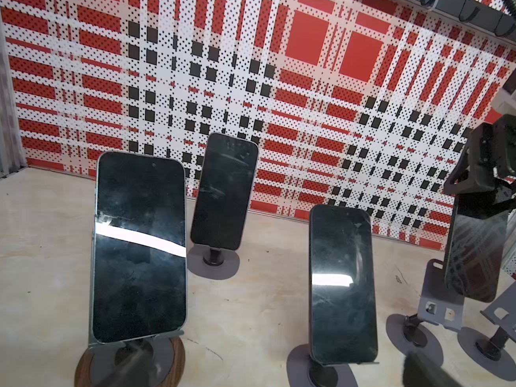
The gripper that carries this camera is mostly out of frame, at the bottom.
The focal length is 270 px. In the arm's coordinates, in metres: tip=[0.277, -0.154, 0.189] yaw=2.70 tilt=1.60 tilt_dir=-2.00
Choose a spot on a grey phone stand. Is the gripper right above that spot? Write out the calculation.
Grey phone stand: at (440, 300)
Going straight down, the gripper lands: below the picture
Offset right in the picture ~ 0.257 m
Offset up in the picture ~ 0.214 m
Picture right, in the arm's axes = (cos(yaw), sin(yaw)) = (cos(2.70), sin(2.70)) = (-0.904, 0.427)
Picture up, in the arm's axes = (-sin(yaw), cos(yaw)) = (-0.427, -0.904)
Move = offset right * picture right + offset up * picture up = 0.257 * (-0.904, 0.427) + 0.214 * (-0.427, -0.904) = (-0.324, -0.084) m
New position = tip + move = (0.277, -0.154) + (-0.324, -0.084) = (-0.047, -0.238) m
Length of the move = sqrt((-0.324)**2 + (-0.084)**2) = 0.335 m
Lined up (within 0.02 m)? 0.335 >= 0.02, so no
